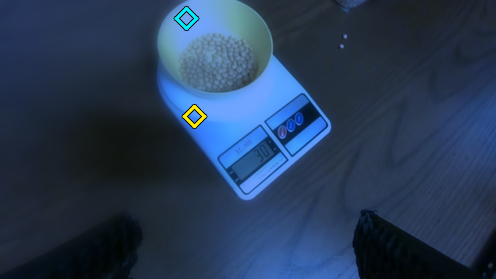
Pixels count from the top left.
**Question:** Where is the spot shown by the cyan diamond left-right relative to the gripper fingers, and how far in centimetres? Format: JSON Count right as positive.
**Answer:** {"right_cm": -7.1}

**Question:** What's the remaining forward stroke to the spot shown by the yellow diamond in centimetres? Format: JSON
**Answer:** {"estimate_cm": 20.3}

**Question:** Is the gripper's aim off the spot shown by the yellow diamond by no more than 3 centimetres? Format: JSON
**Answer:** {"estimate": false}

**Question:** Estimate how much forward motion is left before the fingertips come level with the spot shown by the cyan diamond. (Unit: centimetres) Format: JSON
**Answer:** {"estimate_cm": 23.8}

